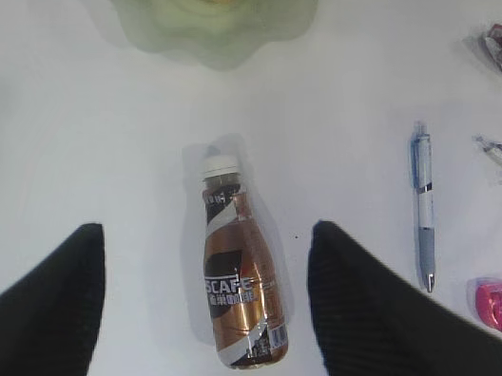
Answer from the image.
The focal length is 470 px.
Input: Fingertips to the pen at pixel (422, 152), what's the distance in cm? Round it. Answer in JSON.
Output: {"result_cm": 36}
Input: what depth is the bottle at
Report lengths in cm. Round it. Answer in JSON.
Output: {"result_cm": 36}
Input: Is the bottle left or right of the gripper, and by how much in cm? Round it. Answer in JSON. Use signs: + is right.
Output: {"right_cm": 3}
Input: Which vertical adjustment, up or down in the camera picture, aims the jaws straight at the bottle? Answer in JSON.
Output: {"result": "down"}
